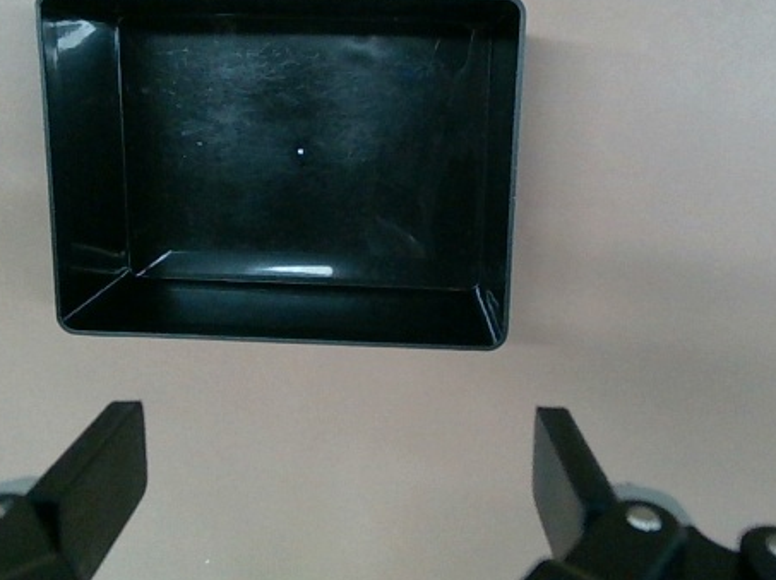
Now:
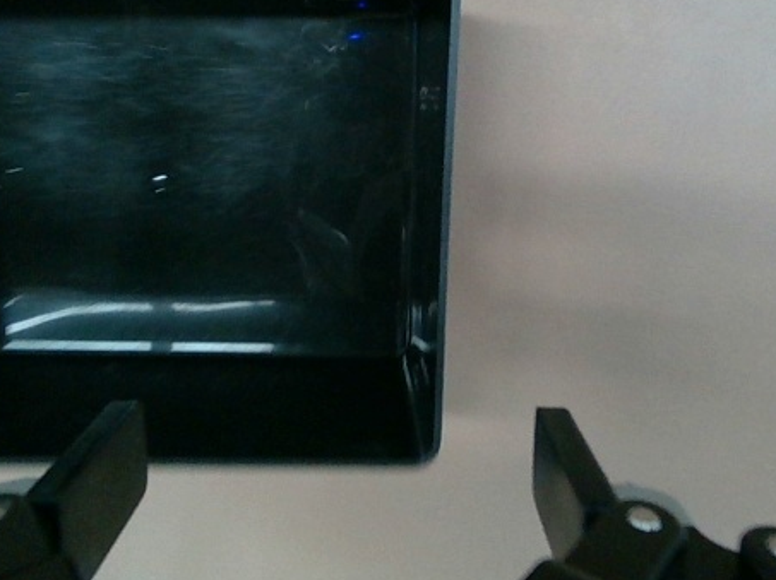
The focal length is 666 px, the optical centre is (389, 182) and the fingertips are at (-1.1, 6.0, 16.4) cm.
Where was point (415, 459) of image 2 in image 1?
[488, 345]
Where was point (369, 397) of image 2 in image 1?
[451, 311]
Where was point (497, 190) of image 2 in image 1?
[549, 165]
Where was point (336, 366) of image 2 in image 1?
[425, 295]
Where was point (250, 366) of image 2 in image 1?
[361, 291]
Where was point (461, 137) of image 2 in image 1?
[524, 128]
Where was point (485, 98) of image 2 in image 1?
[541, 95]
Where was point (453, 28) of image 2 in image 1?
[520, 45]
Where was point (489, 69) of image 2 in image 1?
[544, 74]
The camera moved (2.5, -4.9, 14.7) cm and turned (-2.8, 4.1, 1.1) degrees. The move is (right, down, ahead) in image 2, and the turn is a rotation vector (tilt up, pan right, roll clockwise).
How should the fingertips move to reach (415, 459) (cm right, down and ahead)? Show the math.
In image 1: (488, 345)
Lens distortion: small
With the camera's turn undone = (488, 345) rotated by (2.8, -4.1, -1.1) degrees = (442, 308)
Shift in y = 308 - 459 = -151 px
Pixels from centre = 308 - 182 = 126 px
Depth = (focal length * move down - pixels from centre * move ahead) / shift = (666 * (-4.9) - 126 * 14.7) / (-151) = (-3263.4 - 1852.2) / (-151) = -5115.6 / (-151) = 33.9 cm
Right of the camera = (x - centre x) * depth / focal length = (415 - 389) * 33.9 / 666 = 1.3 cm
Down from the camera = (y - centre y) * depth / focal length = (459 - 182) * 33.9 / 666 = 14.1 cm
Offset = (right, down, depth) - fingertips = (1.3, 14.1, 33.9) - (-1.1, 6.0, 16.4) = (2.4, 8.1, 17.5) cm
Would the fingertips close on that exact spot? no
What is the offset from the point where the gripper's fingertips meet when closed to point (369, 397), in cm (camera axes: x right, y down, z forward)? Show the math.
In image 1: (451, 311)
Lens distortion: small
With the camera's turn undone = (451, 311) rotated by (2.8, -4.1, -1.1) degrees = (405, 276)
Shift in y = 276 - 397 = -121 px
Pixels from centre = 276 - 182 = 94 px
Depth = (focal length * move down - pixels from centre * move ahead) / shift = (666 * (-4.9) - 94 * 14.7) / (-121) = (-3263.4 - 1381.8) / (-121) = -4645.2 / (-121) = 38.4 cm
Right of the camera = (x - centre x) * depth / focal length = (369 - 389) * 38.4 / 666 = -1.2 cm
Down from the camera = (y - centre y) * depth / focal length = (397 - 182) * 38.4 / 666 = 12.4 cm
Offset = (right, down, depth) - fingertips = (-1.2, 12.4, 38.4) - (-1.1, 6.0, 16.4) = (-0.1, 6.4, 22.0) cm
Would the fingertips close on that exact spot? no
